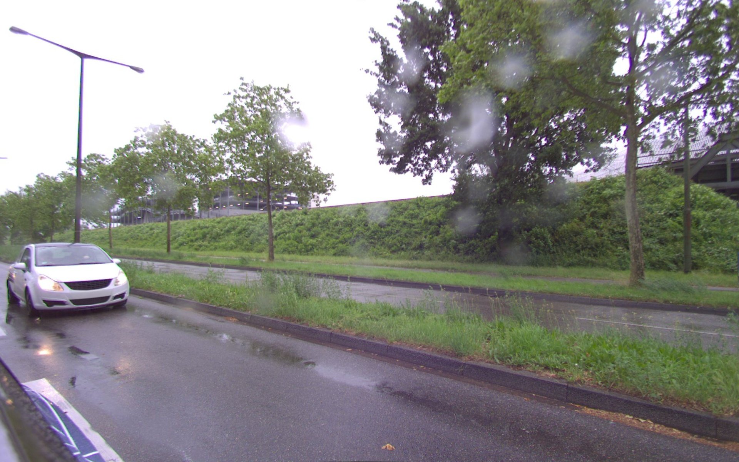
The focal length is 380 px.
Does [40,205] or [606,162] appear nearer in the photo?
[606,162]

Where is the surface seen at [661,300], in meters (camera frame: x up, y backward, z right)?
(-1.69, -9.53, 7.40)

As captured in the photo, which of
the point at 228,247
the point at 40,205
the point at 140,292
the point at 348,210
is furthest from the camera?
the point at 40,205

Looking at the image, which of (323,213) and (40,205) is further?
(40,205)

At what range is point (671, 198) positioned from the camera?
72.0 feet

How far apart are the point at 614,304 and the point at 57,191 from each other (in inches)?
2439

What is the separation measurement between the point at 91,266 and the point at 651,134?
663 inches

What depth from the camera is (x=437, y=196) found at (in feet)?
120

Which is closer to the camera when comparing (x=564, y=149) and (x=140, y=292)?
(x=140, y=292)

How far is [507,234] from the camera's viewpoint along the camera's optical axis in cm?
2407

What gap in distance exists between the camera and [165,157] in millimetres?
30334

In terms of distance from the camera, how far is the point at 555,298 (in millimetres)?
10824

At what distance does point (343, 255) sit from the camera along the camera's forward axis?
34.1 meters

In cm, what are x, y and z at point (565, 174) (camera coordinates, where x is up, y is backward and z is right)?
(332, -2394, 1255)

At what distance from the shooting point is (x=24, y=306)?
25.0 feet

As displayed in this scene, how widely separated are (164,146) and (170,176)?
4113 millimetres

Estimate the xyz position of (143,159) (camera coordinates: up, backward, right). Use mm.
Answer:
(5507, -30916, -17714)

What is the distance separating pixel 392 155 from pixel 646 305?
16.8m

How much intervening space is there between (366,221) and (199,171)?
15.9m

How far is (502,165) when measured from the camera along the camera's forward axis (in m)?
24.4

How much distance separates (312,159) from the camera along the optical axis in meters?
21.4

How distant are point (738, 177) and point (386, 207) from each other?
26.8 metres

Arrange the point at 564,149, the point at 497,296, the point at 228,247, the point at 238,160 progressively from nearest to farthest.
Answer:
the point at 497,296
the point at 564,149
the point at 238,160
the point at 228,247
